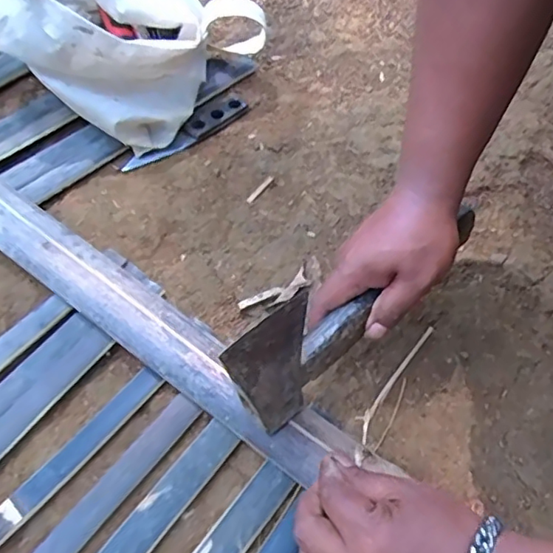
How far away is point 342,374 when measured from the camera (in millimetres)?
483

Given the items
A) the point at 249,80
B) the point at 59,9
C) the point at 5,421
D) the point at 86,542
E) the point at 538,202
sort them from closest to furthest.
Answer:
1. the point at 86,542
2. the point at 5,421
3. the point at 59,9
4. the point at 538,202
5. the point at 249,80

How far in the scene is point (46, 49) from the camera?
538 mm

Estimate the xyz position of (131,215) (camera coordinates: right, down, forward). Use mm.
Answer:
(-139, -60, 572)

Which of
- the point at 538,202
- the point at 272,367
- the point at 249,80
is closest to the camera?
the point at 272,367

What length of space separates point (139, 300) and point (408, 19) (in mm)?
522

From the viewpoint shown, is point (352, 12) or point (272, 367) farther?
point (352, 12)

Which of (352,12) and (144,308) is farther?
(352,12)

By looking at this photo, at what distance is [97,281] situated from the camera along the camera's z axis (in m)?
0.498

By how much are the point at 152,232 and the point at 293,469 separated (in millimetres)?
268

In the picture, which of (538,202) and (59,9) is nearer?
(59,9)

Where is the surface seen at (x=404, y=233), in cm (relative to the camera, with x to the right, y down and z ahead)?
(9.4, -3.2, 40.4)

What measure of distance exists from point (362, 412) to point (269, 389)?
12.0 centimetres

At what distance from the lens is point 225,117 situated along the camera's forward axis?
0.635 meters

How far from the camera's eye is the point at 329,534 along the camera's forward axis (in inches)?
13.95

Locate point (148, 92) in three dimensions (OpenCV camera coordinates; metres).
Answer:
(-0.127, -0.186, 0.581)

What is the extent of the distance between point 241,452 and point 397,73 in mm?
482

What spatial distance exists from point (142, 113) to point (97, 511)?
36.7 cm

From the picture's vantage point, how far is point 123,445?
45.5 cm

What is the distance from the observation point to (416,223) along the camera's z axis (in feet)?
1.317

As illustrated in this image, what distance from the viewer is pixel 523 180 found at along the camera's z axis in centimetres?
57.6

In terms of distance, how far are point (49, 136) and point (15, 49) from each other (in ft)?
0.318

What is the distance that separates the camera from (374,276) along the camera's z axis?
0.410 metres
